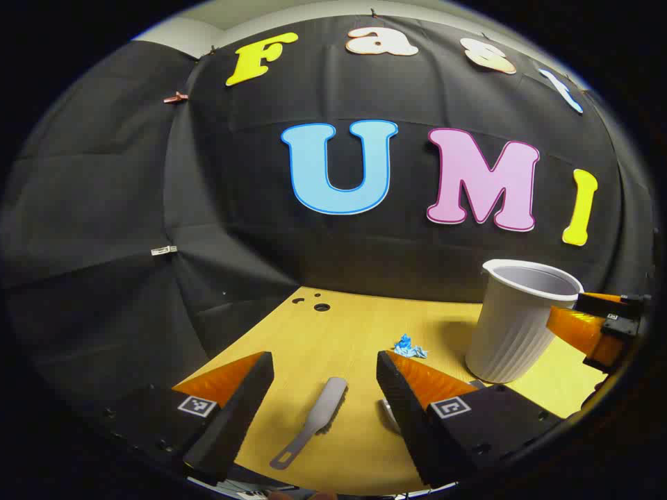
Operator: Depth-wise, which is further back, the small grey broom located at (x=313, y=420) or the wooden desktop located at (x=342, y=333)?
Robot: The wooden desktop
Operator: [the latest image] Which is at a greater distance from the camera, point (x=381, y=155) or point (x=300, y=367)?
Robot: Point (x=381, y=155)
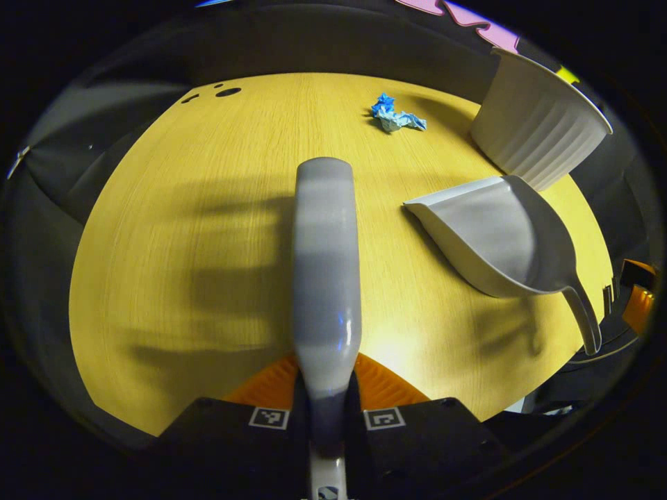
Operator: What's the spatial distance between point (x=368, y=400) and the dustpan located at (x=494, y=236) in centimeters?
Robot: 21.3 centimetres
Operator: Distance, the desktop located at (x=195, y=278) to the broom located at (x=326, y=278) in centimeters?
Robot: 11.3 centimetres
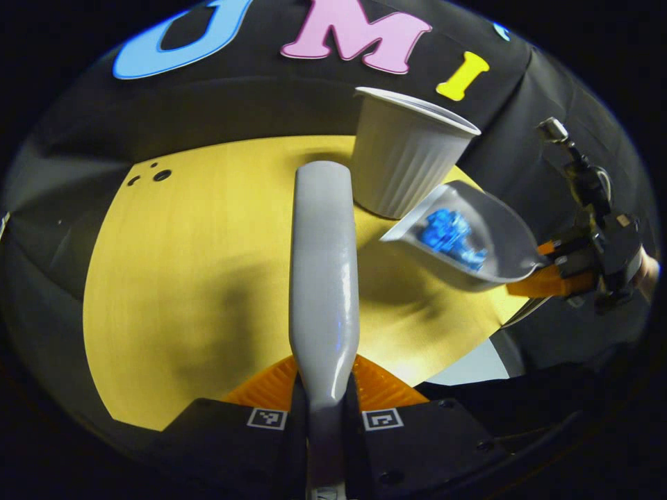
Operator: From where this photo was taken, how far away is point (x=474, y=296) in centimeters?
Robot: 33.0 centimetres
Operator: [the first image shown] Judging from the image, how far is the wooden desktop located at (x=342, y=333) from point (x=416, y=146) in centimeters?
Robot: 58.4 centimetres
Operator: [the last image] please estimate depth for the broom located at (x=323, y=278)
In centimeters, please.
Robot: 10.6 centimetres
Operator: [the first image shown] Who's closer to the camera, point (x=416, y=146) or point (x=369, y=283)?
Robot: Point (x=416, y=146)
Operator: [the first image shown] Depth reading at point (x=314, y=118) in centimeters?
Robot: 51.9 centimetres
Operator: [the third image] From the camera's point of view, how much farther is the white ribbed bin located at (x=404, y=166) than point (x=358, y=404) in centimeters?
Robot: 22.6 centimetres
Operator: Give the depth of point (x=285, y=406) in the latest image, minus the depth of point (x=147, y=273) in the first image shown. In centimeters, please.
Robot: -40.2 centimetres
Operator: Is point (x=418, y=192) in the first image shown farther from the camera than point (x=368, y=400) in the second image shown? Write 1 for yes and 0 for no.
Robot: 1
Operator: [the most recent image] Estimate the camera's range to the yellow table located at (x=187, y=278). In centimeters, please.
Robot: 26.5 centimetres
